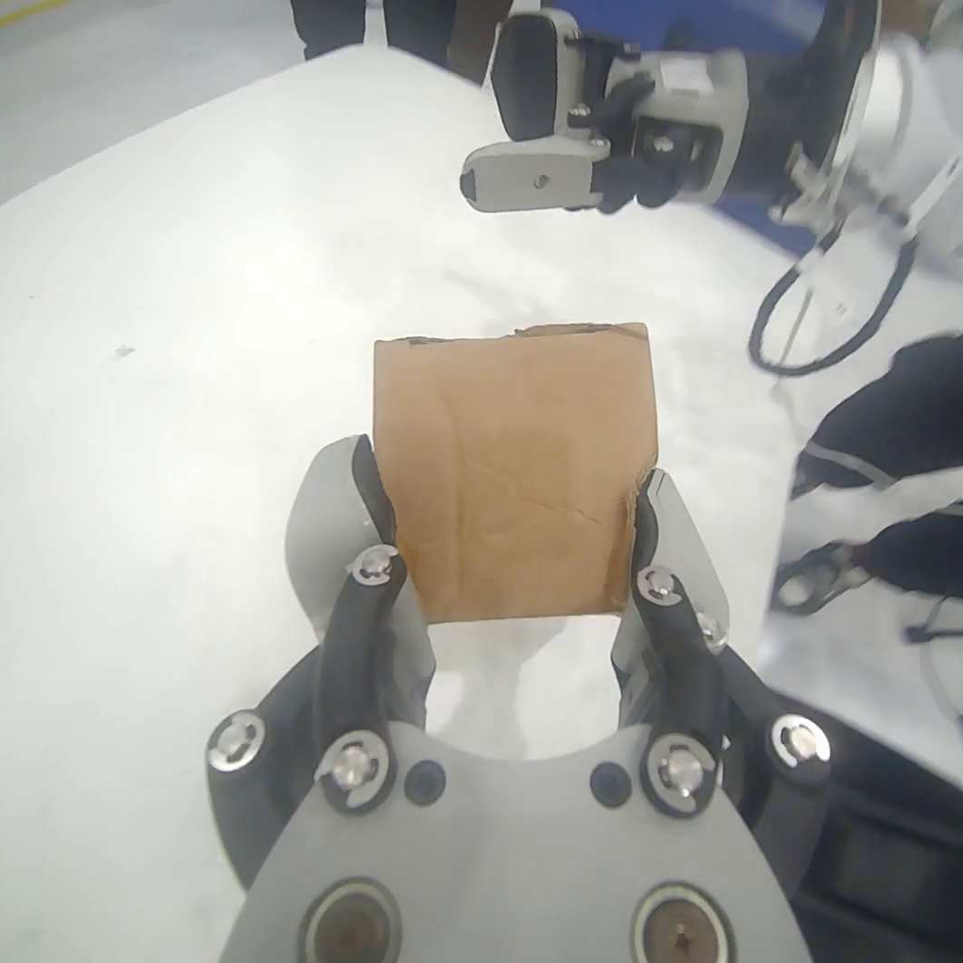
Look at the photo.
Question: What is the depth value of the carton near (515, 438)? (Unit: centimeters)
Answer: 12.2

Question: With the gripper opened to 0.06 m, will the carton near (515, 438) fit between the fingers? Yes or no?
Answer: no

